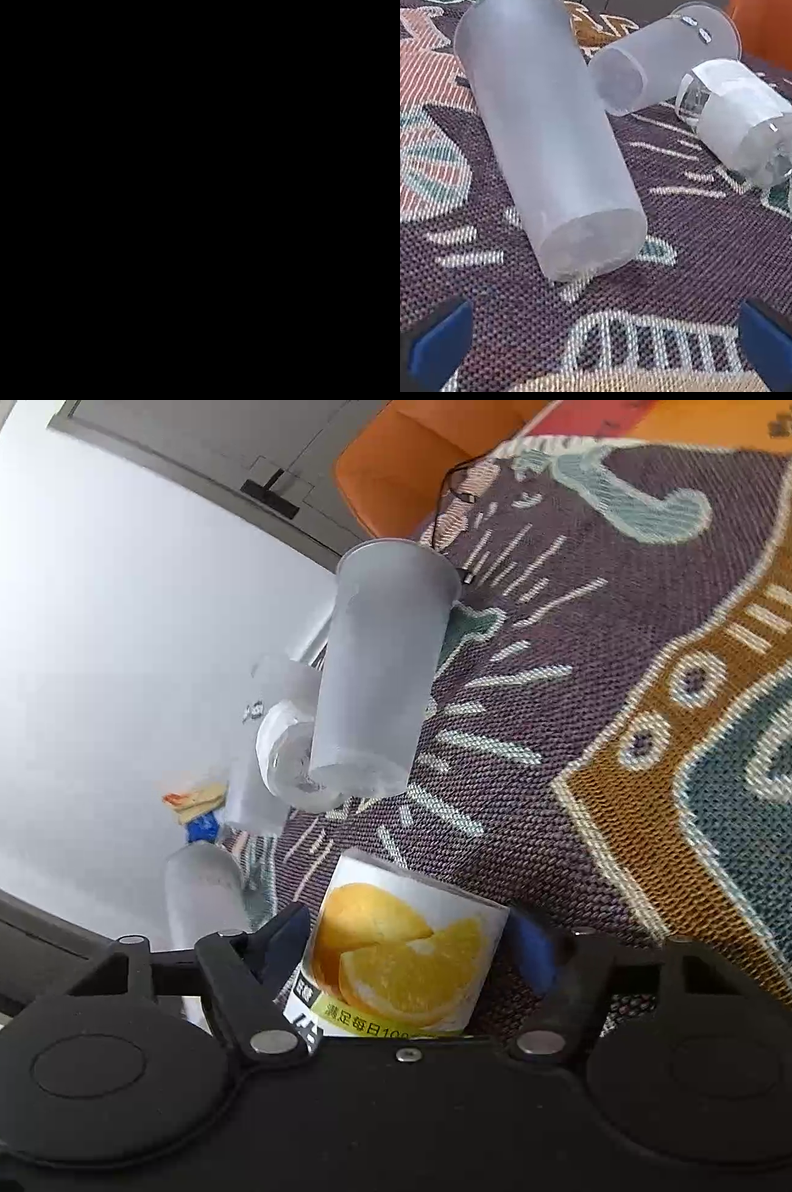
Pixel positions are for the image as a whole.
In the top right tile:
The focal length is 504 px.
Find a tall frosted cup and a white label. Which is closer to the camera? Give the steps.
Tall frosted cup: pixel (548, 135), depth ≈ 24.0 cm
White label: pixel (740, 120), depth ≈ 34.2 cm
Comparison: 24.0 < 34.2
Answer: tall frosted cup
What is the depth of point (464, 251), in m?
0.229
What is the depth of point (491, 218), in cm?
25.3
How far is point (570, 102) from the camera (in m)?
0.257
